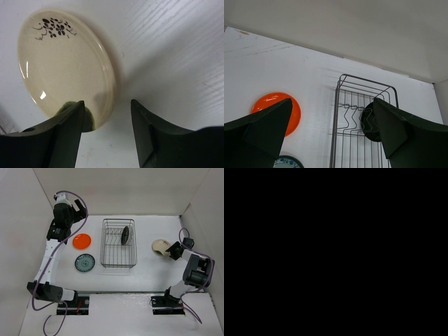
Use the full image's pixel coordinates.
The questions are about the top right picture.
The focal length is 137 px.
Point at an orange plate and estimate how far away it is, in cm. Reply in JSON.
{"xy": [295, 113], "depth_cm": 47.7}
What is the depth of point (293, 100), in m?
0.488
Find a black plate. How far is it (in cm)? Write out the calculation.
Position in the image: (367, 121)
Edges: (365, 107), (372, 140)
Span in the image = √((372 - 365)² + (140 - 107)²) = 34 px
Real span ≈ 13.2 cm
Depth = focal length · real span / span in the image = 137 · 13.2 / 34 = 53.2 cm
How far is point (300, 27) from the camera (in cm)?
50.8
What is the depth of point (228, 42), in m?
0.481
